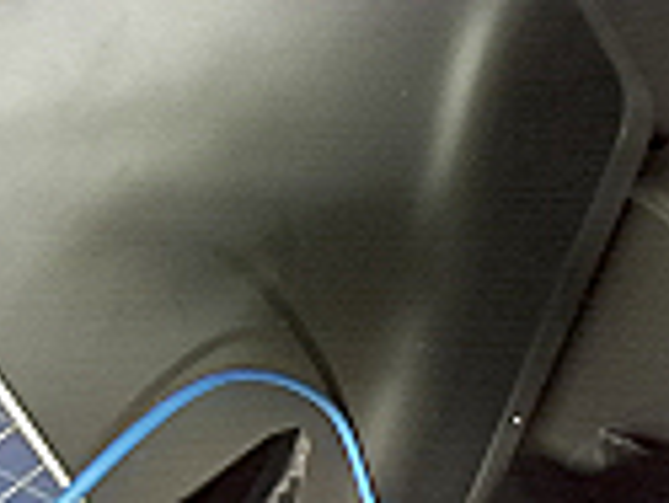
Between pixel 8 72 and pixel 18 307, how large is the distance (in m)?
0.063

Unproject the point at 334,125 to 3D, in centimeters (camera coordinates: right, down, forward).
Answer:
(0.0, -3.9, 14.9)

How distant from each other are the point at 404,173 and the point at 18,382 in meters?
0.131

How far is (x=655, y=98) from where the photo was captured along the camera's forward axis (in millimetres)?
126

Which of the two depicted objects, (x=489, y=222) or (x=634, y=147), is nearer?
(x=634, y=147)

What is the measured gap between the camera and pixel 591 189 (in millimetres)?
126

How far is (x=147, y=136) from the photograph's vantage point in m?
0.139

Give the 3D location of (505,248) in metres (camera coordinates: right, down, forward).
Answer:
(0.053, -0.001, 0.146)

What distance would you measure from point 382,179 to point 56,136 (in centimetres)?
9.3

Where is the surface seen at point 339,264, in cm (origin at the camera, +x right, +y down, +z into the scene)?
(0.2, 0.5, 15.9)

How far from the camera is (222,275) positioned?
0.497 feet

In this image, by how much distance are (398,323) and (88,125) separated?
0.112 m

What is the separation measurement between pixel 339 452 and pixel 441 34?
0.486 ft

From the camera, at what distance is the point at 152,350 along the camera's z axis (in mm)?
151

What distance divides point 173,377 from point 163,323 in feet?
0.060

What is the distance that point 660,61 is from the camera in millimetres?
126

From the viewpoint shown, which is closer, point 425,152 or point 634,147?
point 634,147

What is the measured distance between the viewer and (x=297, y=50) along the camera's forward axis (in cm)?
14.3

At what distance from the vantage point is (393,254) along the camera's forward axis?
0.531 feet

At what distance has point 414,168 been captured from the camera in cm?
15.7

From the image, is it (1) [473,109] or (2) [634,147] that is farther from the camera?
(1) [473,109]
